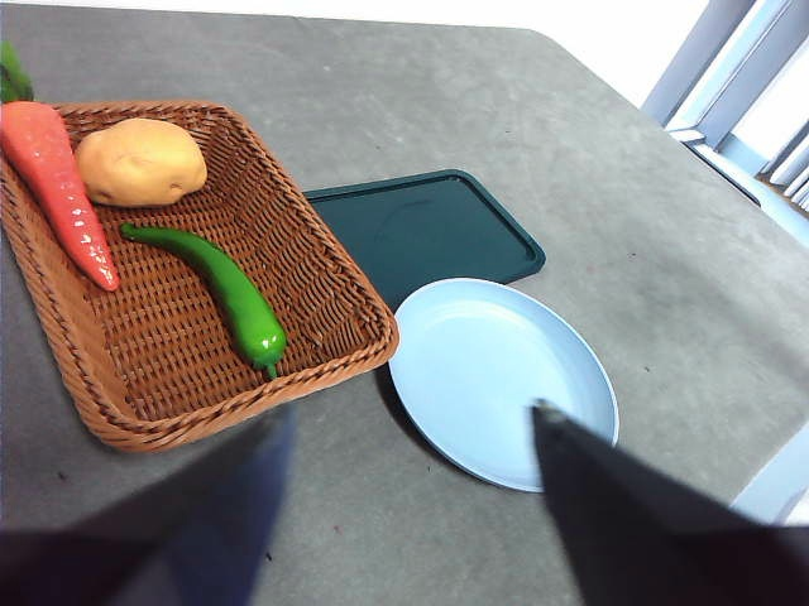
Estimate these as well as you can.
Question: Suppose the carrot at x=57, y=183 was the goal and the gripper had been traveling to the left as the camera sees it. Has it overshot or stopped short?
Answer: stopped short

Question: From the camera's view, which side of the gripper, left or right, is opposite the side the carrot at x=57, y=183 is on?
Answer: right

